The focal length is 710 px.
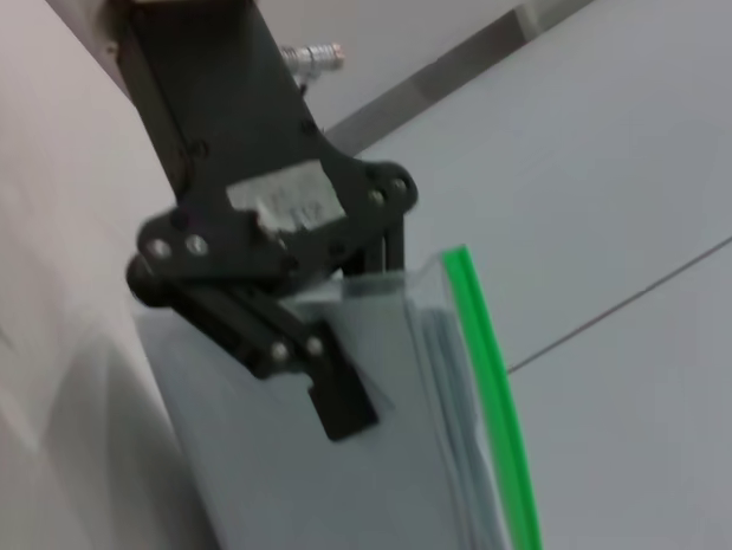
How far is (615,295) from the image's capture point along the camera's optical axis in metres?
0.59

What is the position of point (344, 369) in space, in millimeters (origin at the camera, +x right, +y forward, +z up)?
(-4, 148, -20)

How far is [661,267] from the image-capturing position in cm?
57.9

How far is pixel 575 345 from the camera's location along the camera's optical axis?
573mm

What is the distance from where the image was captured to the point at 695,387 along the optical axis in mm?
512

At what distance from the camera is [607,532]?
48.0 centimetres

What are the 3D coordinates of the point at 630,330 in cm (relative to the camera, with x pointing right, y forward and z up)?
(20.6, 56.0, -4.3)

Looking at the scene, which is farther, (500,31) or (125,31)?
(500,31)

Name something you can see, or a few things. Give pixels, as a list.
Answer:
- zipper (494, 385)
- bag (304, 486)

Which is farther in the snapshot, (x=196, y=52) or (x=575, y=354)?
(x=575, y=354)

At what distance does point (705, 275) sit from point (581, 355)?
11.4cm

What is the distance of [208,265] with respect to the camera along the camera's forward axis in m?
0.14

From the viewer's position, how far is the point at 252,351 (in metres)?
0.14

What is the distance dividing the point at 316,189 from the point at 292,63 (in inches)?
1.59

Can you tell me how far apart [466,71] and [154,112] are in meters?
0.72

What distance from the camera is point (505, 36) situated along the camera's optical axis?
83.0cm

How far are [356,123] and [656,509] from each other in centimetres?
54.1

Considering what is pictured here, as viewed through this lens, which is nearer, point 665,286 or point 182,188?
point 182,188
